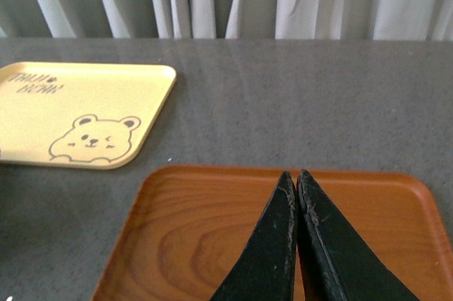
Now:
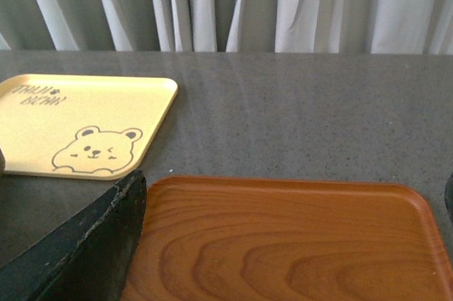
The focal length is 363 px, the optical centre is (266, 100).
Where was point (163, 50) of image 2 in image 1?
[162, 37]
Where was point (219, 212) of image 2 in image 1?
[218, 202]
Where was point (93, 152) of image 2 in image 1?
[91, 141]
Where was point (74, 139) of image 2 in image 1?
[72, 127]
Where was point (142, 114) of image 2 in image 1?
[141, 102]
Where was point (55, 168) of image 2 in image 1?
[53, 157]
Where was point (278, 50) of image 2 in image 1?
[278, 36]
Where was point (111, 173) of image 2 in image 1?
[109, 162]
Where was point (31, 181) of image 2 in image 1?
[28, 171]
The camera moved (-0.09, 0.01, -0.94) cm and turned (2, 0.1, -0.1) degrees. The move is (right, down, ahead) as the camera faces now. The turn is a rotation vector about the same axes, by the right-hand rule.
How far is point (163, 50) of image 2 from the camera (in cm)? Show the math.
Match in image 1: (162, 37)
Lens distortion: small
With the camera's turn undone = (162, 37) rotated by (-2, -0.1, 0.1) degrees = (162, 50)
Shift in x = 162 - 163 = -1 px, too small to triangulate
Estimated depth ≈ 72.0 cm
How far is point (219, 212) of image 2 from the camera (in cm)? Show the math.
Match in image 1: (218, 202)
Lens distortion: small
With the camera's turn undone = (218, 202) rotated by (-2, -0.1, 0.1) degrees = (217, 216)
Shift in y = 216 - 212 = 4 px, too small to triangulate
Estimated depth ≈ 38.2 cm
